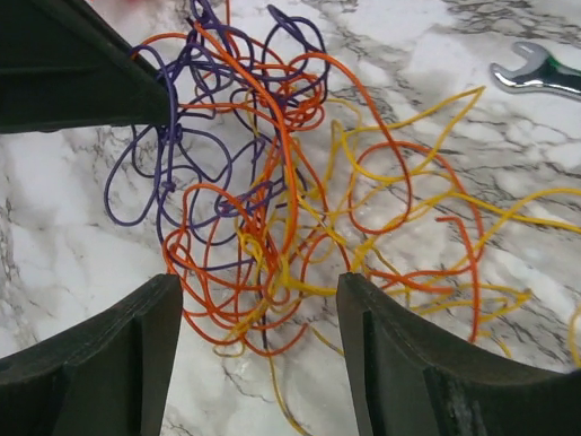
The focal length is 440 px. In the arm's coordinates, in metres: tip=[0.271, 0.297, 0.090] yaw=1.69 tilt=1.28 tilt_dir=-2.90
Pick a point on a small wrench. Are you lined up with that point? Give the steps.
Small wrench: at (543, 75)
Where the gripper would land, going straight down: (327, 319)
Gap right in the picture ≈ 0.114 m
Gap up in the picture ≈ 0.102 m
Picture right, in the arm's axes = (cos(yaw), sin(yaw)) = (cos(1.69), sin(1.69)) = (-0.119, 0.993)
Picture up, in the arm's axes = (-sin(yaw), cos(yaw)) = (-0.993, -0.119)
Move = gap right × picture right + gap up × picture up = 0.114 × (-0.119, 0.993) + 0.102 × (-0.993, -0.119) = (-0.115, 0.101) m
Target = tip + move = (0.271, 0.297) + (-0.115, 0.101) = (0.156, 0.398) m
Length of the move = √((-0.115)² + 0.101²) = 0.153 m
Lined up (within 0.02 m)? 0.153 ≥ 0.02, so no
